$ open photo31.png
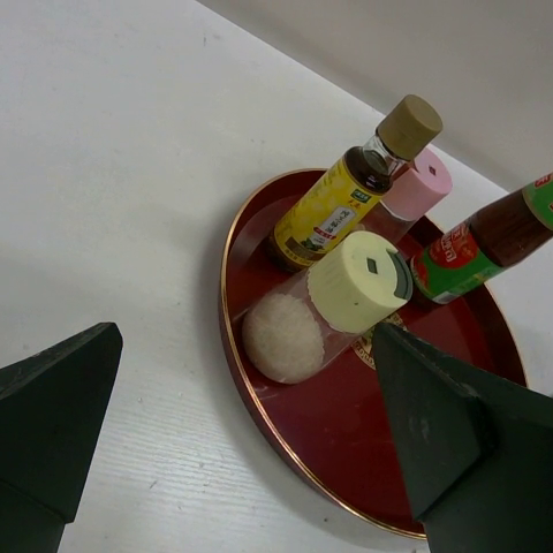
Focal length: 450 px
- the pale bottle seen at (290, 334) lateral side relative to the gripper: Right
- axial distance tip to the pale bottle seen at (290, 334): 64 mm
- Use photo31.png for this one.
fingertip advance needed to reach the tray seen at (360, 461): 16 mm
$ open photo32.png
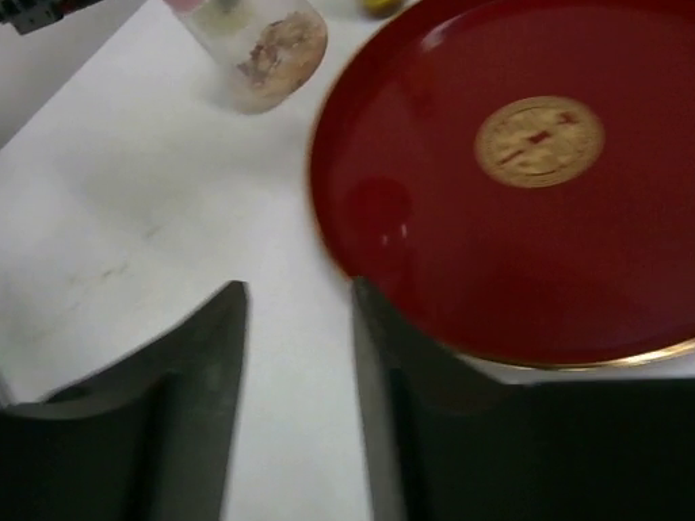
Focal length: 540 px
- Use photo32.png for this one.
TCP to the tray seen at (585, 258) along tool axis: 86 mm
